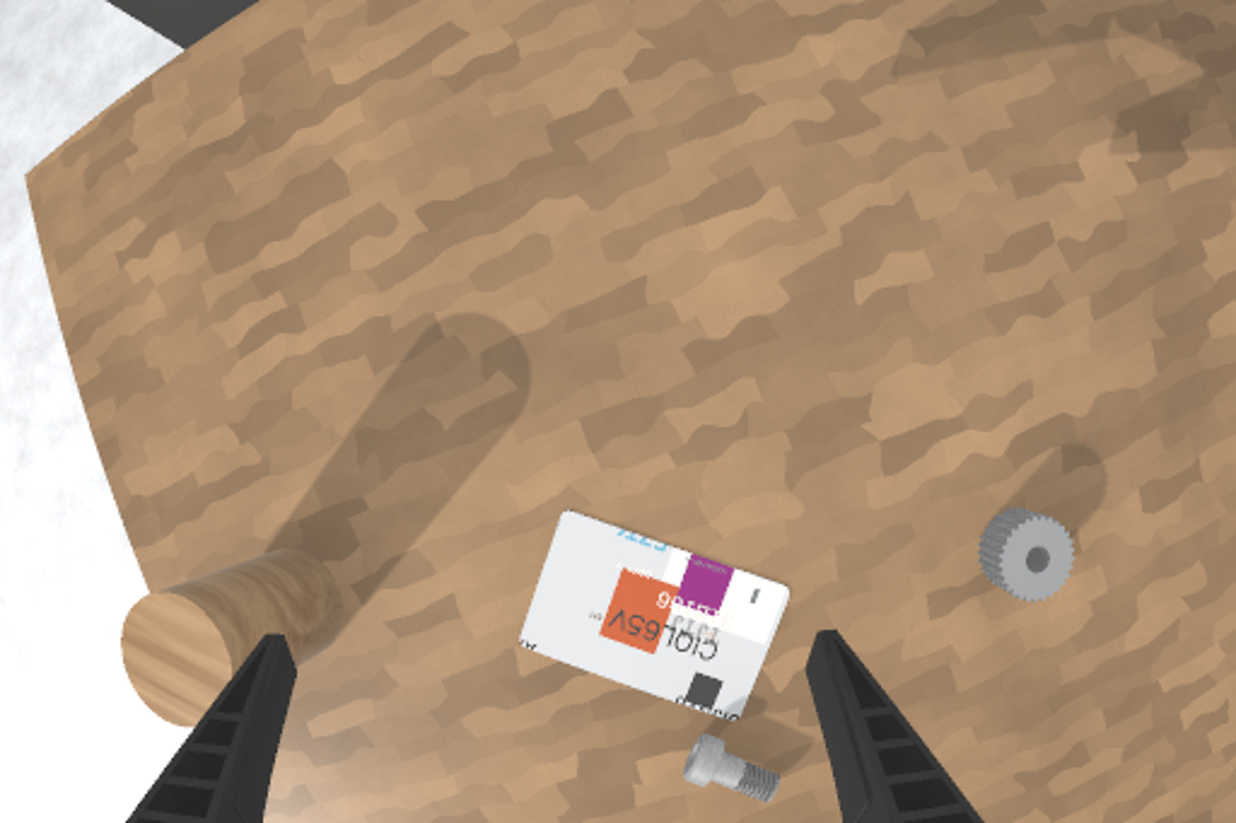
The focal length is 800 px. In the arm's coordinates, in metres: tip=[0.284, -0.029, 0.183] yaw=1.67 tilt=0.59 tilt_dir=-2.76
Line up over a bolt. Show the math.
Bolt: at (727, 771)
Where the gripper would land: (623, 534)
Error right in the picture ~ 0.039 m
Error up in the picture ~ -0.083 m
Picture right, in the arm's axes = (cos(yaw), sin(yaw)) = (cos(1.67), sin(1.67)) = (-0.099, 0.995)
Picture up, in the arm's axes = (-sin(yaw), cos(yaw)) = (-0.995, -0.099)
Move = error right * picture right + error up * picture up = 0.039 * (-0.099, 0.995) + (-0.083) * (-0.995, -0.099) = (0.079, 0.047) m
Goal = tip + move = (0.284, -0.029) + (0.079, 0.047) = (0.363, 0.018) m
Distance to move = sqrt(0.079**2 + 0.047**2) = 0.092 m
Lined up already (within 0.02 m)? 0.092 >= 0.02, so no
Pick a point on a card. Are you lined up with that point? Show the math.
Card: at (653, 616)
Where the gripper would land: (623, 534)
Error right in the picture ~ 0.010 m
Error up in the picture ~ -0.029 m
Picture right, in the arm's axes = (cos(yaw), sin(yaw)) = (cos(1.67), sin(1.67)) = (-0.099, 0.995)
Picture up, in the arm's axes = (-sin(yaw), cos(yaw)) = (-0.995, -0.099)
Move = error right * picture right + error up * picture up = 0.010 * (-0.099, 0.995) + (-0.029) * (-0.995, -0.099) = (0.028, 0.013) m
Goal = tip + move = (0.284, -0.029) + (0.028, 0.013) = (0.312, -0.016) m
Distance to move = sqrt(0.028**2 + 0.013**2) = 0.031 m
Lined up (within 0.02 m)? 0.031 >= 0.02, so no
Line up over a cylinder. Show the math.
Cylinder: at (223, 626)
Where the gripper would land: (623, 534)
Error right in the picture ~ -0.113 m
Error up in the picture ~ -0.020 m
Picture right, in the arm's axes = (cos(yaw), sin(yaw)) = (cos(1.67), sin(1.67)) = (-0.099, 0.995)
Picture up, in the arm's axes = (-sin(yaw), cos(yaw)) = (-0.995, -0.099)
Move = error right * picture right + error up * picture up = -0.113 * (-0.099, 0.995) + (-0.020) * (-0.995, -0.099) = (0.031, -0.110) m
Goal = tip + move = (0.284, -0.029) + (0.031, -0.110) = (0.315, -0.139) m
Distance to move = sqrt(0.031**2 + (-0.110)**2) = 0.114 m
Lined up already (within 0.02 m)? 0.114 >= 0.02, so no
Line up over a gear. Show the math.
Gear: at (1012, 546)
Where the gripper would land: (623, 534)
Error right in the picture ~ 0.133 m
Error up in the picture ~ 0.000 m
Picture right, in the arm's axes = (cos(yaw), sin(yaw)) = (cos(1.67), sin(1.67)) = (-0.099, 0.995)
Picture up, in the arm's axes = (-sin(yaw), cos(yaw)) = (-0.995, -0.099)
Move = error right * picture right + error up * picture up = 0.133 * (-0.099, 0.995) + 0.000 * (-0.995, -0.099) = (-0.013, 0.132) m
Goal = tip + move = (0.284, -0.029) + (-0.013, 0.132) = (0.271, 0.103) m
Distance to move = sqrt((-0.013)**2 + 0.132**2) = 0.133 m
Lined up already (within 0.02 m)? 0.133 >= 0.02, so no
